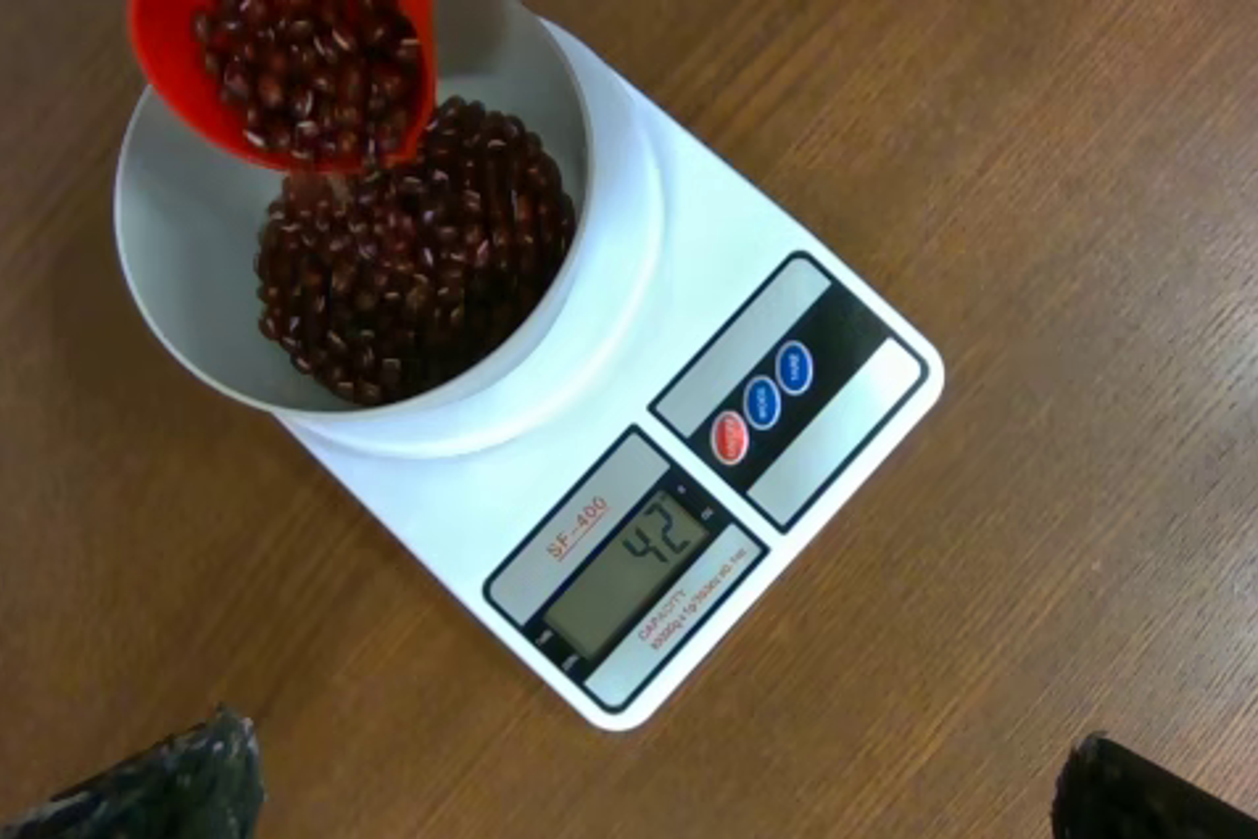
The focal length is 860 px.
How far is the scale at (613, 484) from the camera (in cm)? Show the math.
True size ≈ 15.1 cm
Edges: (399, 538), (729, 167)
Apparent size = √((729 - 399)² + (538 - 167)²) = 497 px
Depth = focal length · true size / apparent size = 860 · 15.1 / 497 = 26.1 cm
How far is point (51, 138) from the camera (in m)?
0.31
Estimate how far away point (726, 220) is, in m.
0.26
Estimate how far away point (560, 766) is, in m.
0.27
